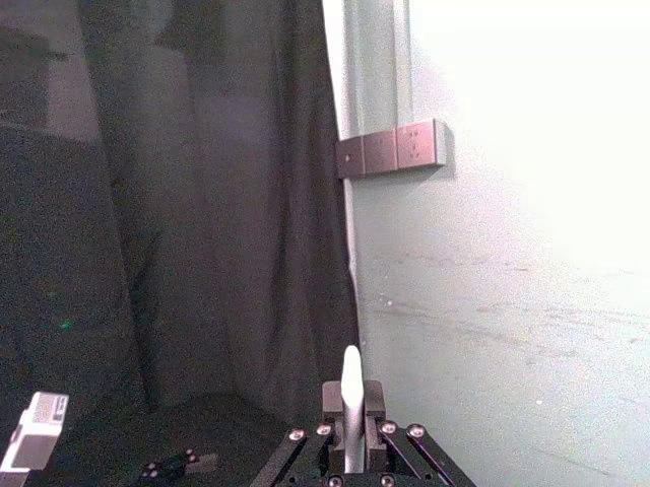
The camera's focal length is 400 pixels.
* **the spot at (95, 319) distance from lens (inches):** 29
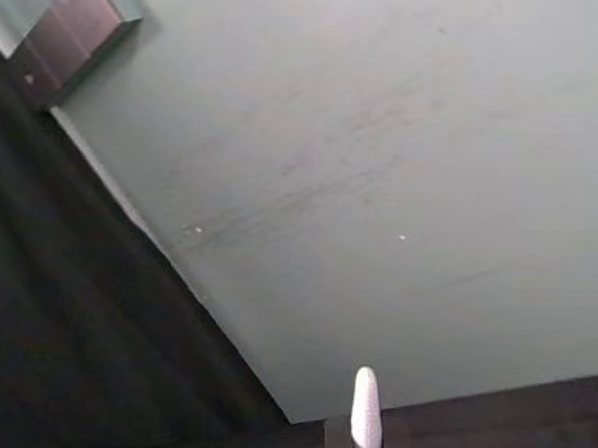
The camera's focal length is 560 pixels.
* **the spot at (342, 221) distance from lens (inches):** 31
